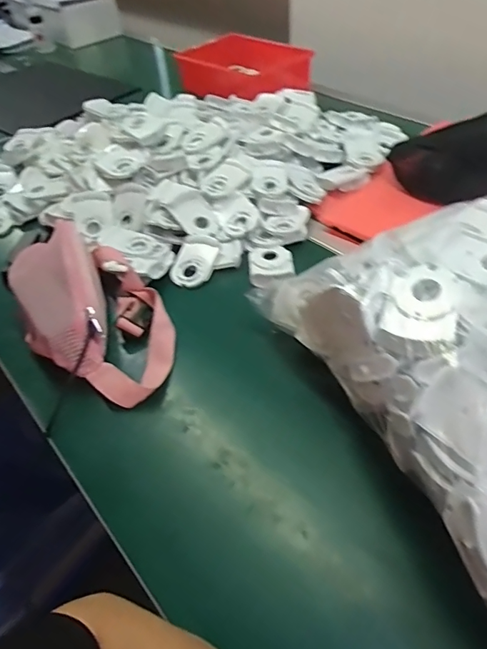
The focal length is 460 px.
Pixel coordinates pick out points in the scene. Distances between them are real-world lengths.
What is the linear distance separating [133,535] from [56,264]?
0.33 m

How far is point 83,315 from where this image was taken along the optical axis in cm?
51.6

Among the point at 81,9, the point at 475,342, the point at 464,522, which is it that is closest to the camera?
the point at 464,522

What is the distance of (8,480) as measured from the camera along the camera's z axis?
1.09m

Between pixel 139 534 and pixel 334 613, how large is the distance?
0.577 feet

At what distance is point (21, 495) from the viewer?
1.08m

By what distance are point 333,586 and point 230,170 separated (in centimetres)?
58.8

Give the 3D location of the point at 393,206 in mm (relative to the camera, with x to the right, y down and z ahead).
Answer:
(246, -193, 748)

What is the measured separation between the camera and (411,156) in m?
0.71

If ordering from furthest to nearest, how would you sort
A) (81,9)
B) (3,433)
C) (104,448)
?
(81,9), (3,433), (104,448)

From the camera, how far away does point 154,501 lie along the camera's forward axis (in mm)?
420

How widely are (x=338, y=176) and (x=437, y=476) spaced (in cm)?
56.1

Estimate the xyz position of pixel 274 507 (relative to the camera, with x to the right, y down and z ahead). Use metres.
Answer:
(0.028, 0.164, 0.405)

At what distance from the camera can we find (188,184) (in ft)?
2.43

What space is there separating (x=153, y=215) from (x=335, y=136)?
0.40m

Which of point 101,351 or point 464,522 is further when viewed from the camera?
point 101,351

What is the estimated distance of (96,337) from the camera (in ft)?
1.71

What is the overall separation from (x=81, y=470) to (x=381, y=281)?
0.34 metres

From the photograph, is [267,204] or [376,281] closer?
[376,281]

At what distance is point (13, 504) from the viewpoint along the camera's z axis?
106.5cm

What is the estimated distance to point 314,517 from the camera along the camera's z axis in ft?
1.30

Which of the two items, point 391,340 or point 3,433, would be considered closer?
point 391,340

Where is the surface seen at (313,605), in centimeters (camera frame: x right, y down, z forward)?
(5.5, 22.2, 35.7)
